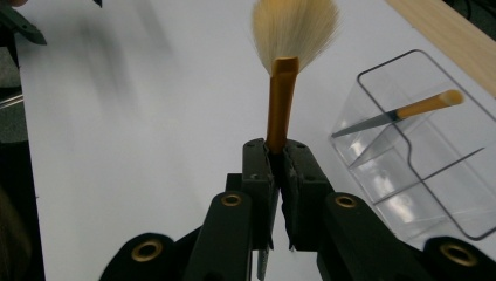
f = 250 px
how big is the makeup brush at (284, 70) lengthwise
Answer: Approx. 3.5 centimeters.
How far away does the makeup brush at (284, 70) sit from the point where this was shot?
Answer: Approx. 8.2 centimeters.
